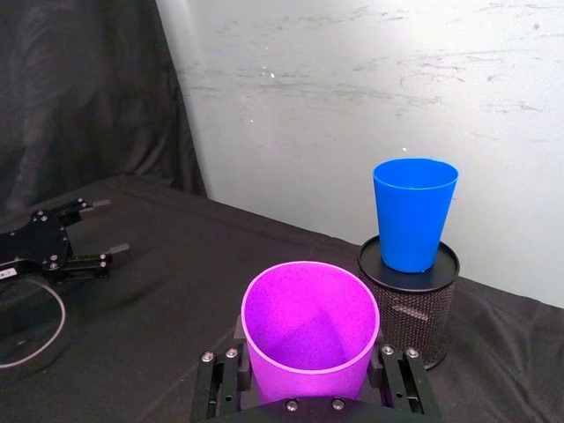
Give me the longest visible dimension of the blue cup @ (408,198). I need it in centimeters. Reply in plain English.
Probably 9.7cm.
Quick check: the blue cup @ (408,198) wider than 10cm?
Nope.
